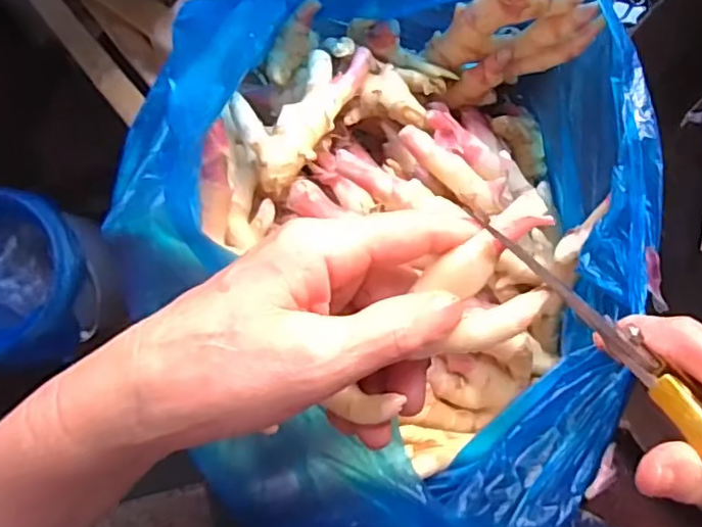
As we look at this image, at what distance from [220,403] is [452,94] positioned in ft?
1.038

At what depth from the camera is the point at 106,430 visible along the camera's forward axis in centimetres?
22.4

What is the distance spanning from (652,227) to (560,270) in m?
0.069

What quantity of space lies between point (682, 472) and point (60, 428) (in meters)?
0.216

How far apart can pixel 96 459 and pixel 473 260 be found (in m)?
0.141

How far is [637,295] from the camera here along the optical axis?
330 mm

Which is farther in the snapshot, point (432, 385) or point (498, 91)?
point (498, 91)

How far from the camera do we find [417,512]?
30.2 centimetres

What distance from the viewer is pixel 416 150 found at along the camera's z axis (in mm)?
414

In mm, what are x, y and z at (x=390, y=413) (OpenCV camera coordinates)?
(19, 58, 263)

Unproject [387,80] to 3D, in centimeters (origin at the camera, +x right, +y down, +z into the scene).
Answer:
(2.8, -13.2, 44.4)

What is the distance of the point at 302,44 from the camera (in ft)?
1.527

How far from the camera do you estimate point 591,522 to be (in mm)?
369

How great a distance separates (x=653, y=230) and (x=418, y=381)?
0.174m

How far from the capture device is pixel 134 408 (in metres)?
0.222

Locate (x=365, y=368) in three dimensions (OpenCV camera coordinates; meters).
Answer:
(0.007, 0.034, 0.226)

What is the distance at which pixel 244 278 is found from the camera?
0.230 meters

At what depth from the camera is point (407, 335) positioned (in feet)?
0.756

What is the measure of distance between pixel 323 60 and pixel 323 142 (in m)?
0.058
